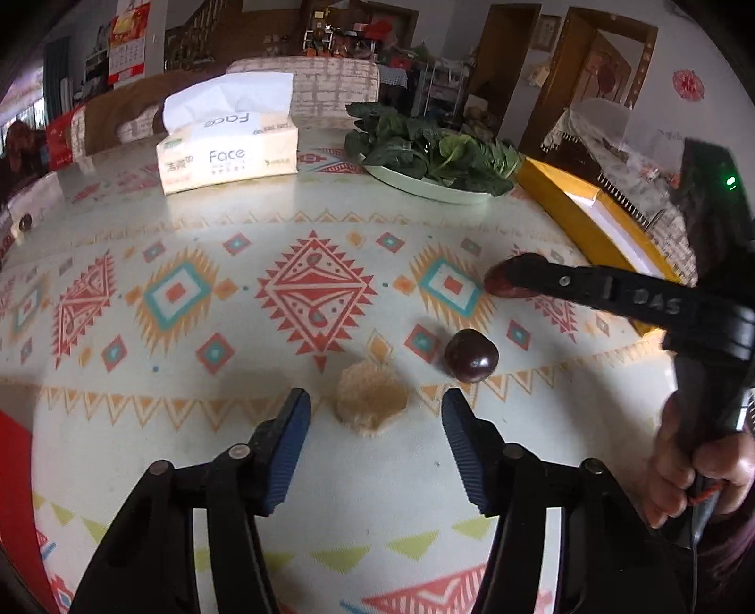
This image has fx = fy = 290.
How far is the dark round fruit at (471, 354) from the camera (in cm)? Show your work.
Actual size ≈ 2.6 cm
Opposite edges: (454, 377), (486, 337)
Apparent size = √((486 - 454)² + (377 - 337)²) = 51 px
Depth = focal length · actual size / apparent size = 290 · 2.6 / 51 = 14.8 cm
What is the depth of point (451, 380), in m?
0.150
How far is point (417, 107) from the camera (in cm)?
299.1
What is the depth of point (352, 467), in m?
0.114
